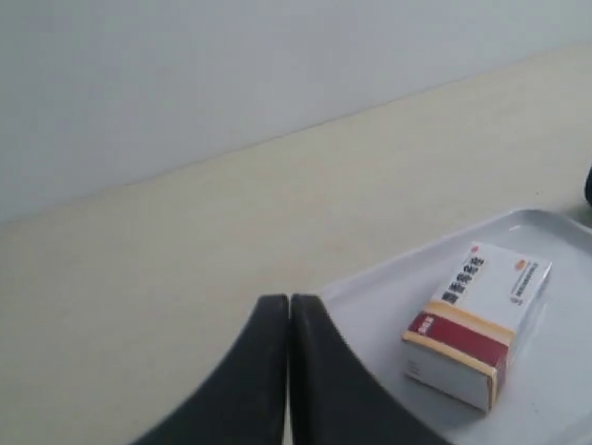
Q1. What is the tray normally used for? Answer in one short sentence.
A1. It is used for holding or carrying items.

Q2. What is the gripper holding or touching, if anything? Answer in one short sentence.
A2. It does not appear to be holding or touching any object.

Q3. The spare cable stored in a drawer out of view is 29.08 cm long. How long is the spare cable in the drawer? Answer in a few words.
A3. 29.08 cm

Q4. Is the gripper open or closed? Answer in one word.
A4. Closed

Q5. Estimate the distance from the camera to the tray near (574, 387). [centimeters] Number only.
A5. 32.4

Q6. Let me know the depth of point (202, 138). [centimeters] Number only.
A6. 64.7

